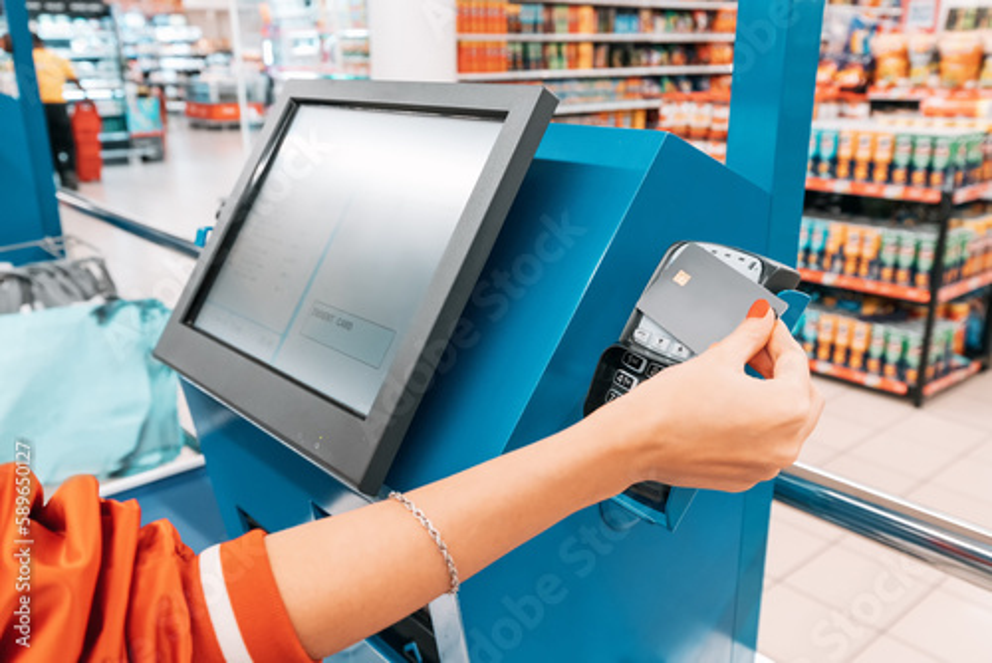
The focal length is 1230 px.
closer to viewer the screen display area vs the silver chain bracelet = silver chain bracelet
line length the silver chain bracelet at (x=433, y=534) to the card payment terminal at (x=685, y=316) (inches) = 7.8
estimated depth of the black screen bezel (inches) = 29.3
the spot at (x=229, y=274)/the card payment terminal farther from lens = spot at (x=229, y=274)
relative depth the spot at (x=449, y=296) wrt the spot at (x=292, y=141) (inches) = -8.2
